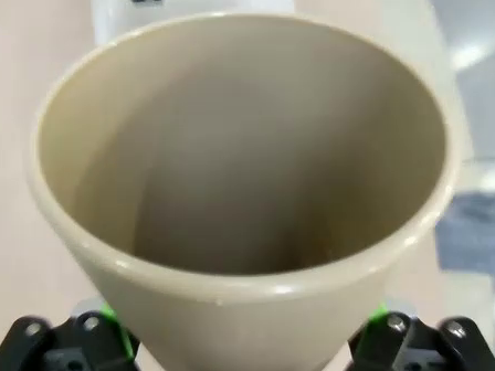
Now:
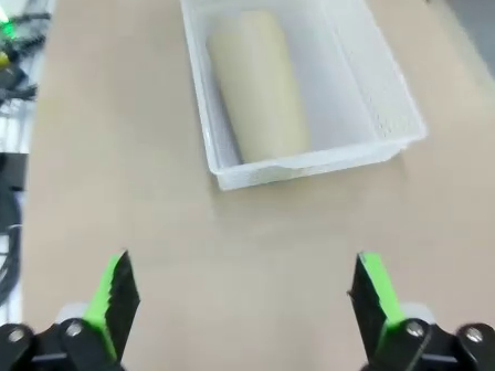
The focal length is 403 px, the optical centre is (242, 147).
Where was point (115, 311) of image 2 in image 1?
on the gripper
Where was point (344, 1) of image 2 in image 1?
[277, 11]
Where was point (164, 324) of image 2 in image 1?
hidden
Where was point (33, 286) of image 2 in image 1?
out of view
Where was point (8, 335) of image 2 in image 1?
on the gripper
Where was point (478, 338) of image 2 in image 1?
on the gripper
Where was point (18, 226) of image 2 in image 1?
out of view
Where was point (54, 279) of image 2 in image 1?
[1, 302]
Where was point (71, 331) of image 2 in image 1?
on the gripper
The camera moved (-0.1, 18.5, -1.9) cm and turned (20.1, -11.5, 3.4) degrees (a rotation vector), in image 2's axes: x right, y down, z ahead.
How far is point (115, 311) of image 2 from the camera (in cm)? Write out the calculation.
Match in image 1: it moves with the camera, so can't triangulate
Depth: about 10.9 cm
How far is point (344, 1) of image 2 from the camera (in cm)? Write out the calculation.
Match in image 1: (277, 11)
Lens distortion: too large to triangulate
Depth: about 48.2 cm
